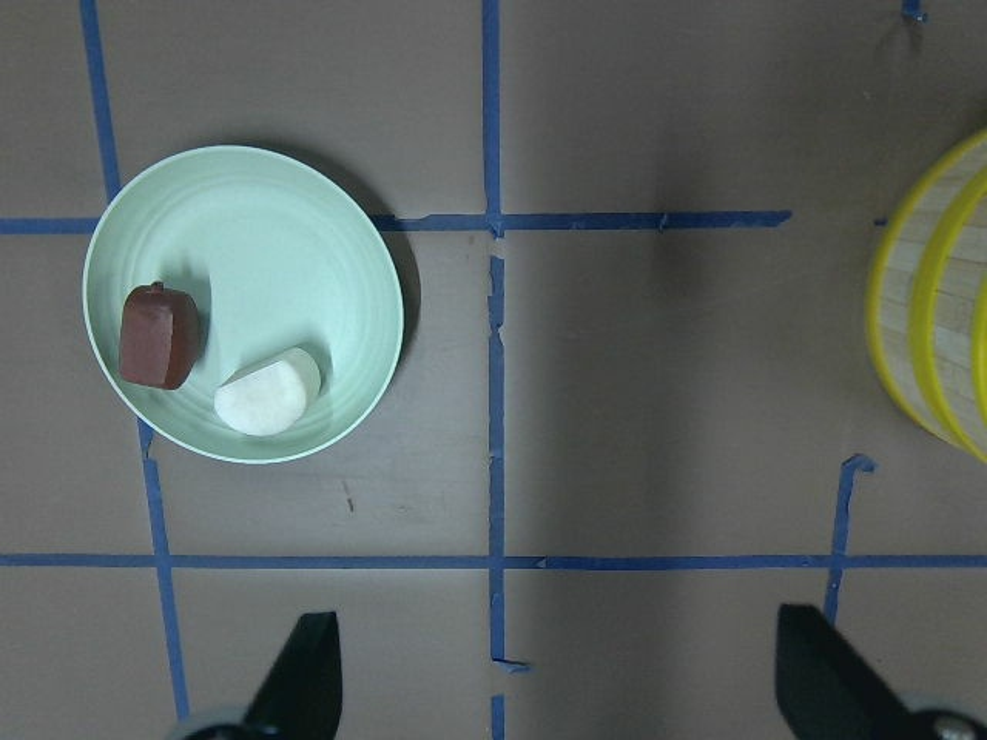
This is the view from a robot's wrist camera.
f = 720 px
the plate near column 282, row 262 - width:
196 millimeters
the plate near column 282, row 262 depth:
455 millimeters
